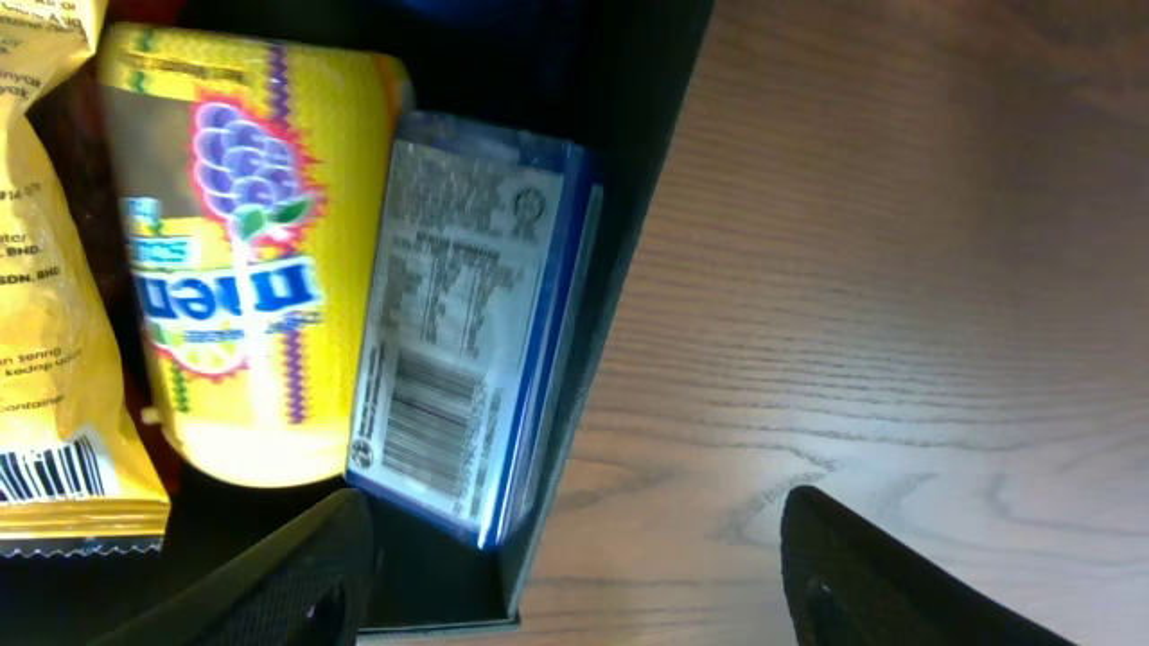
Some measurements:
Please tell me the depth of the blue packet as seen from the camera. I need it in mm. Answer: The camera is 107mm from the blue packet.
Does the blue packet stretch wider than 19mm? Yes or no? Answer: yes
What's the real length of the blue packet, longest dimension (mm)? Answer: It's about 76mm long.
